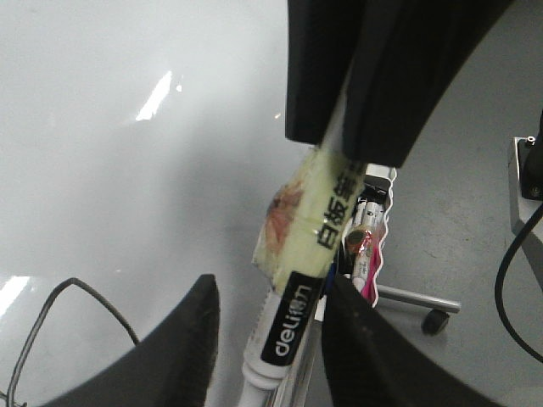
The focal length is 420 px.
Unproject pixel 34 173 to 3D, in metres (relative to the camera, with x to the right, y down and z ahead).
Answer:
(-0.105, -0.006, 0.186)

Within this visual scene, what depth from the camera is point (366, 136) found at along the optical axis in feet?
0.352

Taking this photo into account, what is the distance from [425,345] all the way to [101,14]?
3.650ft

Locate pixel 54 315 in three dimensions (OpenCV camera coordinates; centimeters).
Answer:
(-9.0, 5.3, 17.6)

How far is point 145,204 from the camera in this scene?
21.7cm

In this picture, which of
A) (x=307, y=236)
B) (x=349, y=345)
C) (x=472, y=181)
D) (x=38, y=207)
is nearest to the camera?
(x=349, y=345)

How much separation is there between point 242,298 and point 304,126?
0.480 feet

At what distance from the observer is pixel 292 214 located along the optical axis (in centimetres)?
12.5

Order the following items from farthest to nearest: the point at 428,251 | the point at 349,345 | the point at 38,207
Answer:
the point at 428,251 > the point at 38,207 > the point at 349,345

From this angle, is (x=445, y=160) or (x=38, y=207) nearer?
(x=38, y=207)

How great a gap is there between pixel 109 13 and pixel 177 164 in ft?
0.300

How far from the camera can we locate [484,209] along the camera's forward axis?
4.416 ft

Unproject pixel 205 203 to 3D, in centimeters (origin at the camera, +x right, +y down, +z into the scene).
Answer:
(-3.9, 1.0, 24.3)

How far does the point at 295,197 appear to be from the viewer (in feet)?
0.416

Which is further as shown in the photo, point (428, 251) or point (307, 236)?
point (428, 251)

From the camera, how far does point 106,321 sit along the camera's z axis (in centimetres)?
18.9

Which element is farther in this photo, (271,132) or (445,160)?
(445,160)

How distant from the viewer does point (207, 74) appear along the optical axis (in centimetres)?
27.3

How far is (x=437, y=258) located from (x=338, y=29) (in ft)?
4.121

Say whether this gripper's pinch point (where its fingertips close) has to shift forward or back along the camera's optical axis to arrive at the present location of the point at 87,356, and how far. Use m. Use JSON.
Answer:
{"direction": "forward", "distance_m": 0.063}

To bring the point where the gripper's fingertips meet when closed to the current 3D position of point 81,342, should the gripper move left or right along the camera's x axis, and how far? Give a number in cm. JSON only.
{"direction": "left", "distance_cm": 8.0}

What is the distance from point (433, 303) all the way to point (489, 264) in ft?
0.854

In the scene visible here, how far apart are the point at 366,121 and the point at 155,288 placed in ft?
0.485

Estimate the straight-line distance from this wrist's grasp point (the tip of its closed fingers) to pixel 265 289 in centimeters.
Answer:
14.3

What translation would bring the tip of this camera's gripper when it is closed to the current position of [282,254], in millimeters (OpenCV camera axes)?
(3, -13, 7)

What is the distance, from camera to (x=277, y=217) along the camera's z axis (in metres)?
0.132

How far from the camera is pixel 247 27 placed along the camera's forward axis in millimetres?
314
